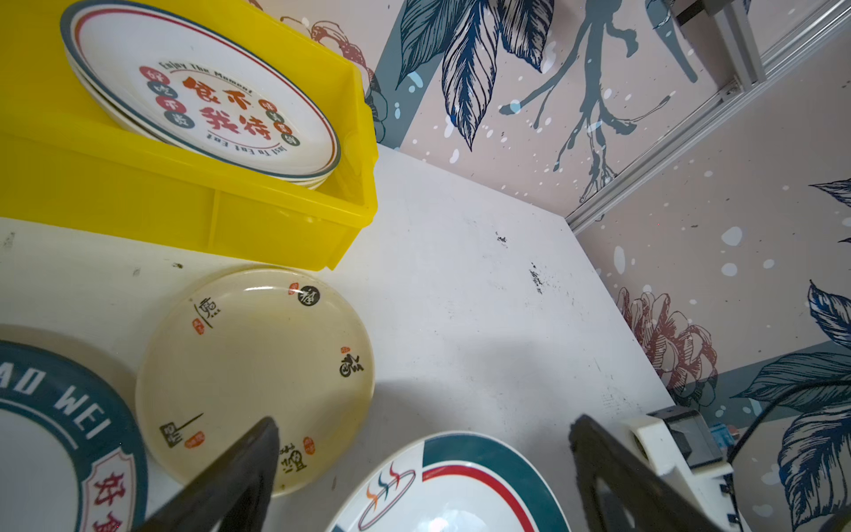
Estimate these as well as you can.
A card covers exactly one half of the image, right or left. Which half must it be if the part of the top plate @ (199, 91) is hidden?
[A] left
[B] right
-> A
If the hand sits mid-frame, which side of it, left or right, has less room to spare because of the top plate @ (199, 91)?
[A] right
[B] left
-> B
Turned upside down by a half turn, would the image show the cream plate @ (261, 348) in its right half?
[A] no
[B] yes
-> B
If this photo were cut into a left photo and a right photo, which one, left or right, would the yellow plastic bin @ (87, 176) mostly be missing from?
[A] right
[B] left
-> A
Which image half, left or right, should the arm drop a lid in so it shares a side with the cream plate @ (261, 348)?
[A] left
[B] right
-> A
